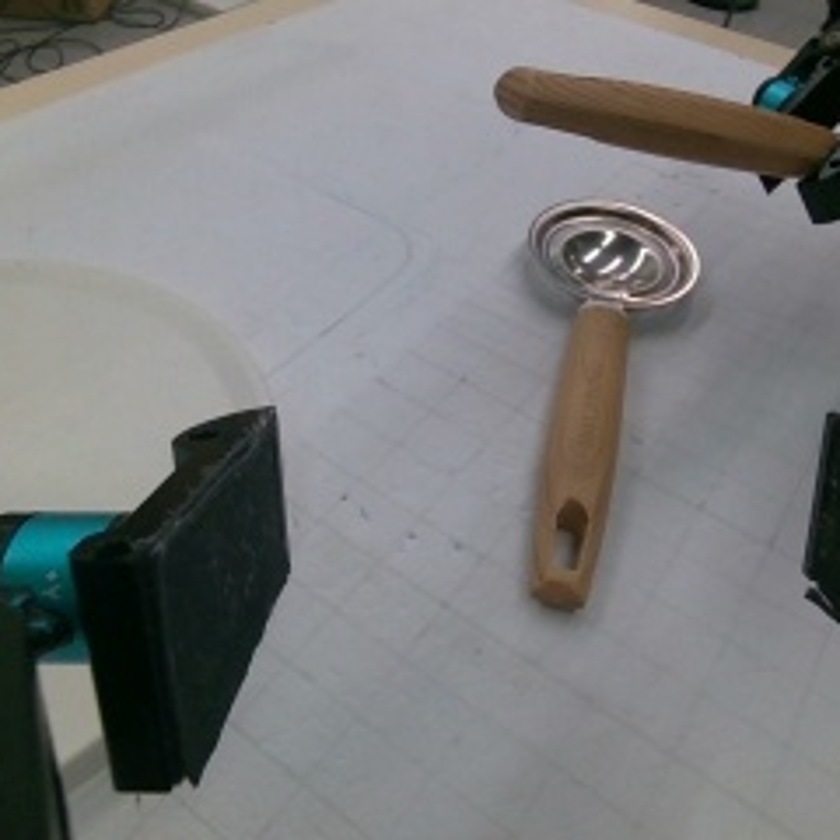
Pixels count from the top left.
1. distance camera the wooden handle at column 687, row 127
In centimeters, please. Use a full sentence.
Measured from the camera, the wooden handle at column 687, row 127 is 20.6 centimetres away.
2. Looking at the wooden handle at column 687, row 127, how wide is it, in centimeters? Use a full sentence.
The breadth of the wooden handle at column 687, row 127 is about 1.6 centimetres.
